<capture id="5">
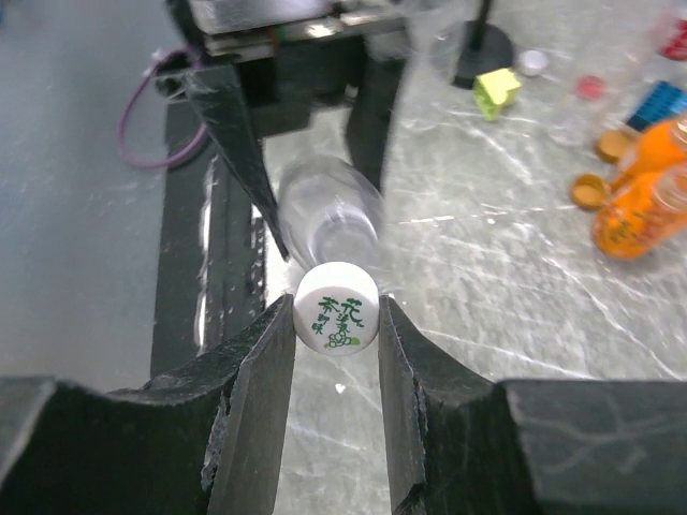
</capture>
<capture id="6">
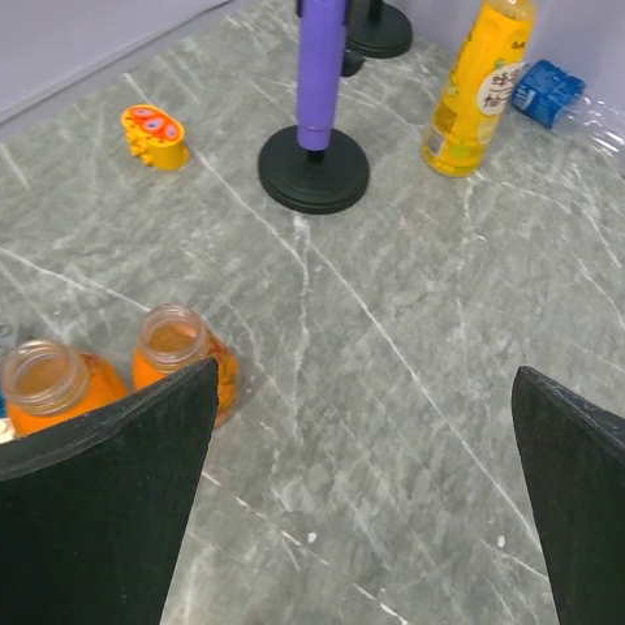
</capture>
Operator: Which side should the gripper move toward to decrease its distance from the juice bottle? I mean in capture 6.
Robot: left
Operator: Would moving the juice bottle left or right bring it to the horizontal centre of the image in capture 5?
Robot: left
